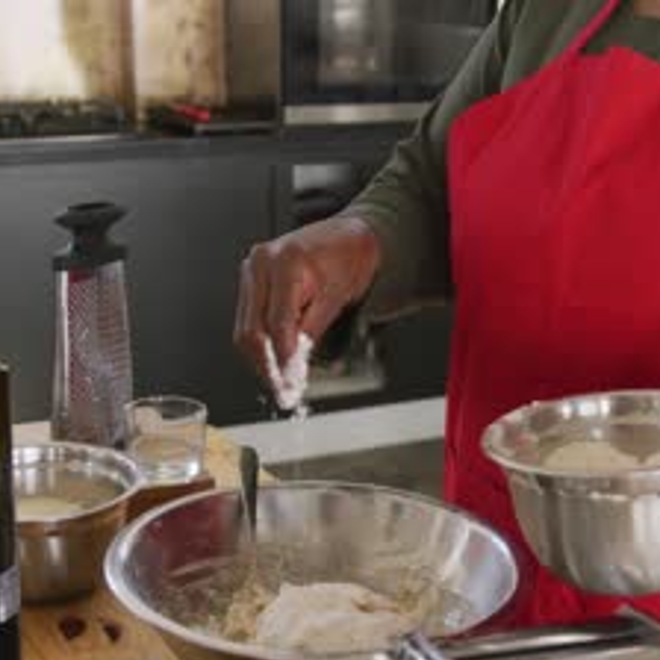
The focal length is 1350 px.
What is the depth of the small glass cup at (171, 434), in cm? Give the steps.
Edges: (166, 395), (166, 484)
Real span: about 9.2 cm
Apparent span = 484 - 395 = 89 px
Depth = focal length * real span / apparent span = 1350 * 9.2 / 89 = 139.6 cm
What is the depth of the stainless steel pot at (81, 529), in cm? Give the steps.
Edges: (68, 441), (68, 599)
Real span: about 13.9 cm
Apparent span = 599 - 441 = 158 px
Depth = focal length * real span / apparent span = 1350 * 13.9 / 158 = 118.8 cm
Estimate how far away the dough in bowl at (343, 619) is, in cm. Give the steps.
Edges: (255, 622), (415, 624)
Real span: about 12.1 cm
Apparent span = sqrt((415 - 255)^2 + (624 - 622)^2) = 160 px
Depth = focal length * real span / apparent span = 1350 * 12.1 / 160 = 102.1 cm
